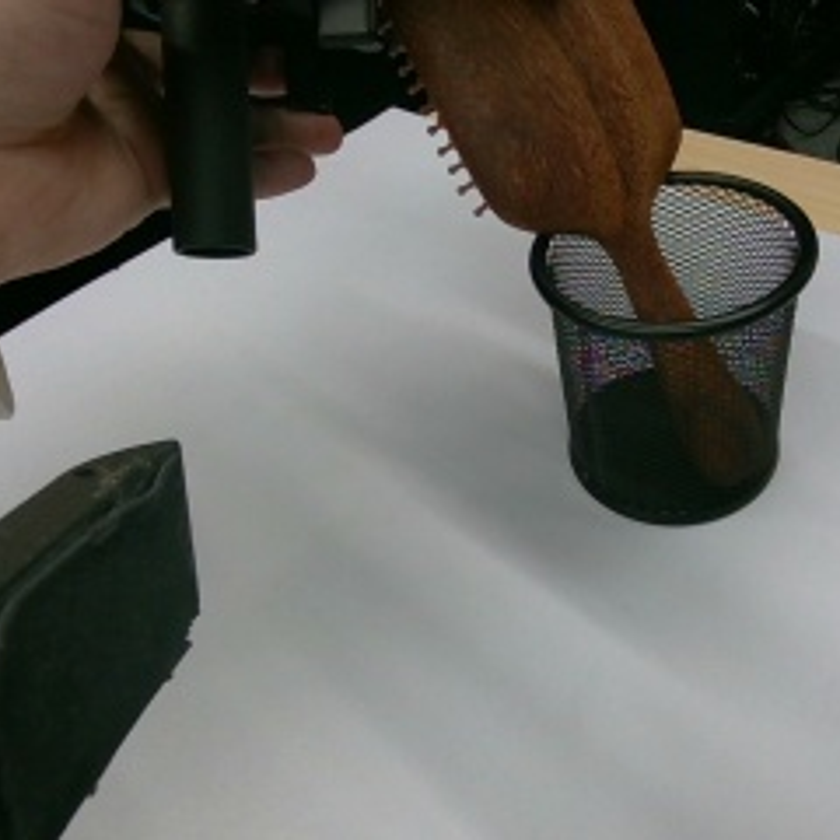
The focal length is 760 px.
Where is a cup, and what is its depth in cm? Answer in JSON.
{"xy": [670, 351], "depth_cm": 22.4}
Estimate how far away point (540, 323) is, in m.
0.38
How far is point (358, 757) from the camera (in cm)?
24.6
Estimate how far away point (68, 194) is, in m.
0.21
